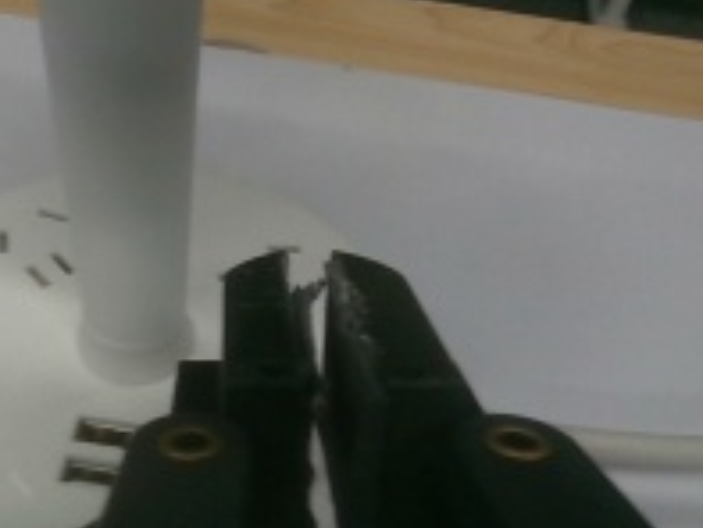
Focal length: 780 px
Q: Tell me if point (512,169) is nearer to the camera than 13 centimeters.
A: no
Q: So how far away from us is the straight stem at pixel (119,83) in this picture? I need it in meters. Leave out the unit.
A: 0.104
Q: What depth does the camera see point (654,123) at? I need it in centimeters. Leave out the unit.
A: 30.2
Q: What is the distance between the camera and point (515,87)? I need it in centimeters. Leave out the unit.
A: 34.3
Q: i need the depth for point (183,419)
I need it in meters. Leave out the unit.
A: 0.073
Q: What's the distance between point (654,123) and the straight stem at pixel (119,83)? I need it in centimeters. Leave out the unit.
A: 24.4
